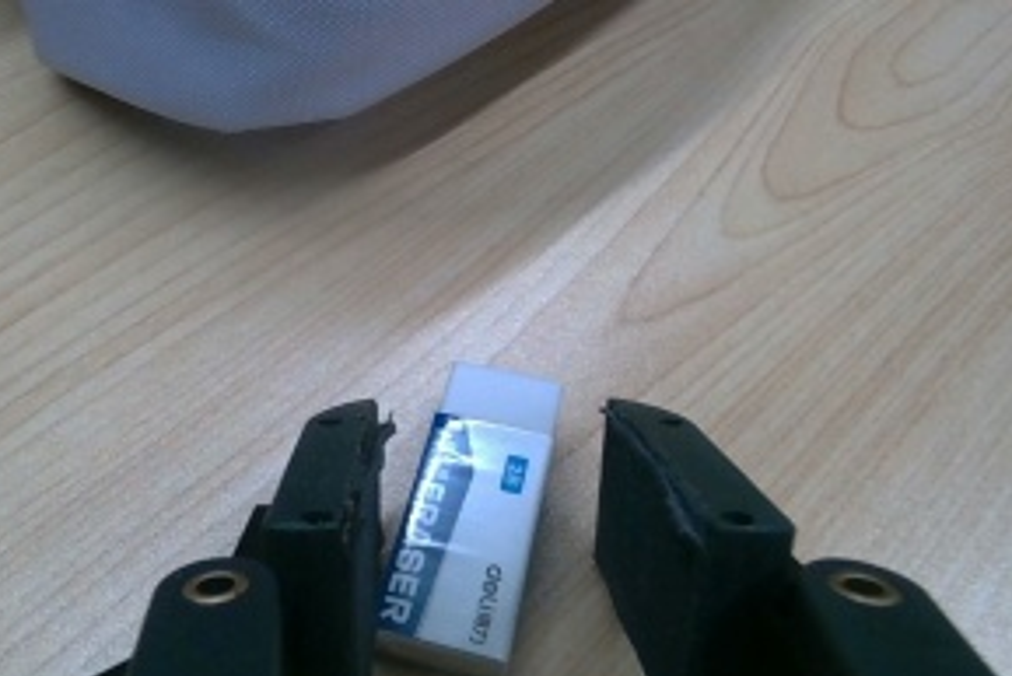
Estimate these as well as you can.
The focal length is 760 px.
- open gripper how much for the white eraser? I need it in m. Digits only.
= 0.018
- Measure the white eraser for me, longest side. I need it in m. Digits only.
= 0.045
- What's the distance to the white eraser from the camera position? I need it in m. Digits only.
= 0.105
